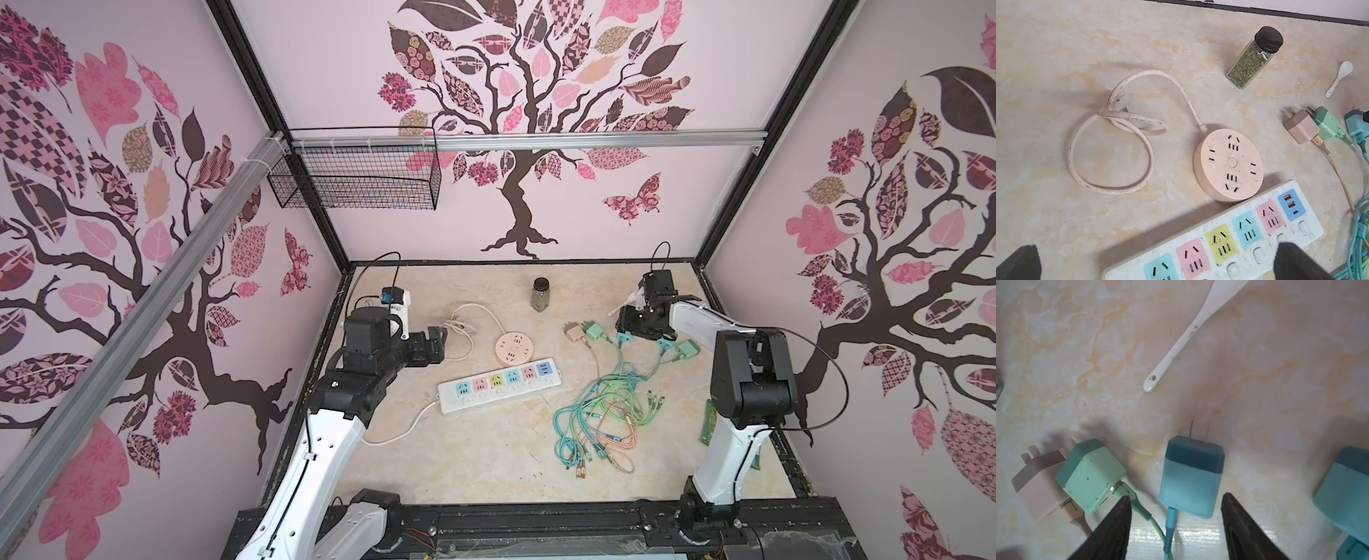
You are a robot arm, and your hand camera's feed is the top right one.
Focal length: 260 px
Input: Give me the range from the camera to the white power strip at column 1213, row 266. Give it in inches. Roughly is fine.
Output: Approximately 12 in.
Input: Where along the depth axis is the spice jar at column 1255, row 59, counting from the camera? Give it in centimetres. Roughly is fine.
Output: Around 42 cm.
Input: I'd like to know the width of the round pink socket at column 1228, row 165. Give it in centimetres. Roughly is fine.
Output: Best guess: 11 cm.
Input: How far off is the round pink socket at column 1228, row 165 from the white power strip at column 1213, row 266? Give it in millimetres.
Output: Approximately 126 mm.
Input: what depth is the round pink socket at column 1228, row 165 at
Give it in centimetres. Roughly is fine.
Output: About 37 cm from the camera.
